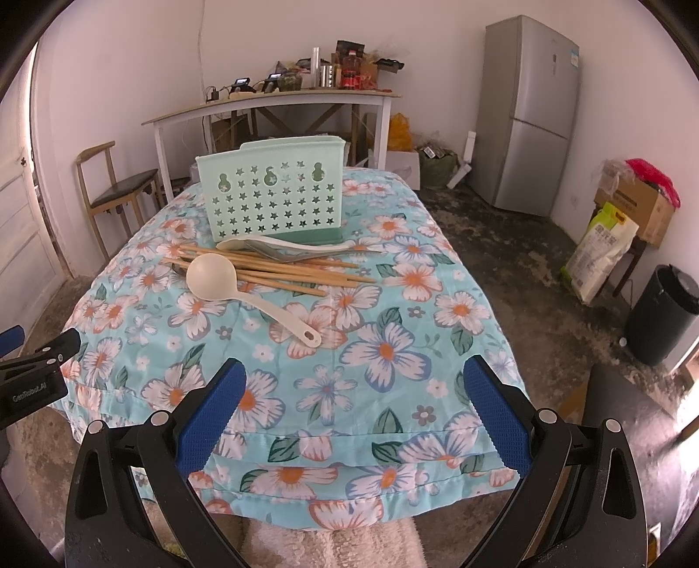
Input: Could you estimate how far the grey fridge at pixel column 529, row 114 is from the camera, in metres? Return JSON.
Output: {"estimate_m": 1.246}
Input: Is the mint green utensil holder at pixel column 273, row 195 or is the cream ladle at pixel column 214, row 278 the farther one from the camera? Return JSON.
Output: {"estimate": "mint green utensil holder"}
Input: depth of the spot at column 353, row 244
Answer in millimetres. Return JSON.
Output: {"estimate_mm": 350}
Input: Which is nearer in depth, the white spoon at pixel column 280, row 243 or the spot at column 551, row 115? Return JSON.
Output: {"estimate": "white spoon at pixel column 280, row 243"}
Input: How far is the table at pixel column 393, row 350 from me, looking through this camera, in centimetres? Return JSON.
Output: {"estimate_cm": 22.0}
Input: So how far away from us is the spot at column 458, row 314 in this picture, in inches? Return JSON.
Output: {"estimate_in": 10.1}
